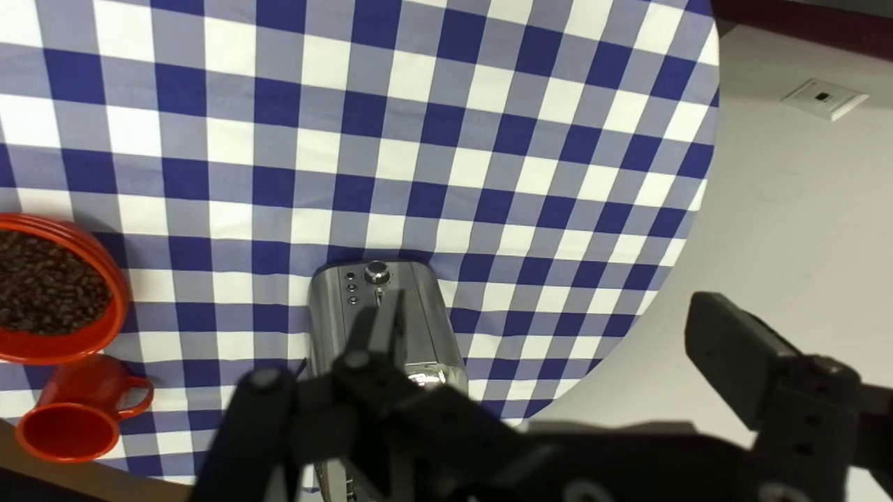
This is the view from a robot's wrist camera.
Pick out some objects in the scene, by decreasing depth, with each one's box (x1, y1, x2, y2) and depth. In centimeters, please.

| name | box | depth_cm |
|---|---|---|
| white wall socket | [782, 78, 869, 121] | 94.2 |
| blue checkered tablecloth | [0, 0, 718, 482] | 57.0 |
| red mug | [15, 354, 153, 463] | 56.5 |
| silver metal toaster | [309, 261, 468, 502] | 53.0 |
| red bowl | [0, 213, 131, 365] | 49.7 |
| coffee beans | [0, 230, 111, 335] | 48.8 |

